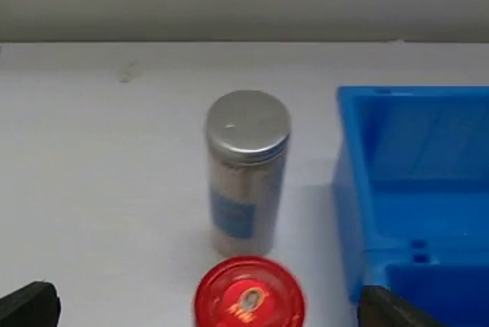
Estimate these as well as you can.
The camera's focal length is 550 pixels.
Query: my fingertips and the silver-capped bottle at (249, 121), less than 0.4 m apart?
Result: yes
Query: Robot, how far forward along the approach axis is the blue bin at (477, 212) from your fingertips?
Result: 0.258 m
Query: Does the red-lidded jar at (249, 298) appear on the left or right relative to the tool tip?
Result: right
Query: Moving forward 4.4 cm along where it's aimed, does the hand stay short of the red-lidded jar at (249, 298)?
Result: yes
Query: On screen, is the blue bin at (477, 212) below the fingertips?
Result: no
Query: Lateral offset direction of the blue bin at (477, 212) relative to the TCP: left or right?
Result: right
